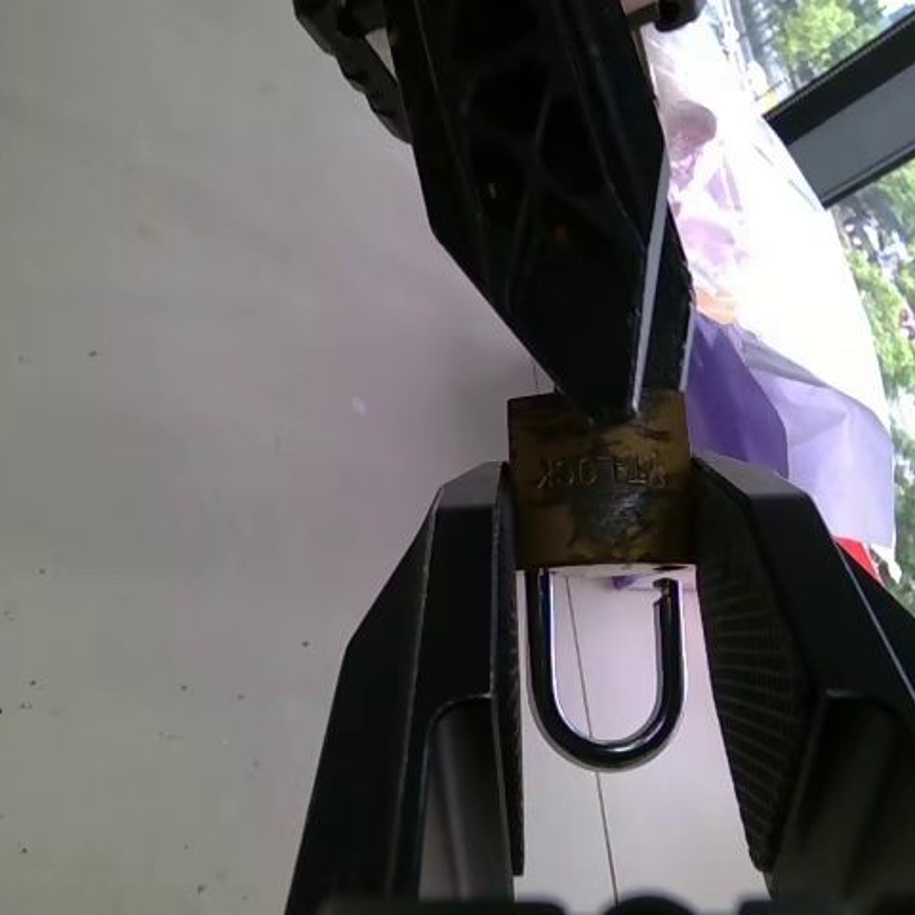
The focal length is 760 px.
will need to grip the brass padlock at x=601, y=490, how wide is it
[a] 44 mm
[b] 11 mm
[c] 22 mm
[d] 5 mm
[c]
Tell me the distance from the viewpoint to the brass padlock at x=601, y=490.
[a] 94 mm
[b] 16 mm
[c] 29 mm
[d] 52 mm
[a]
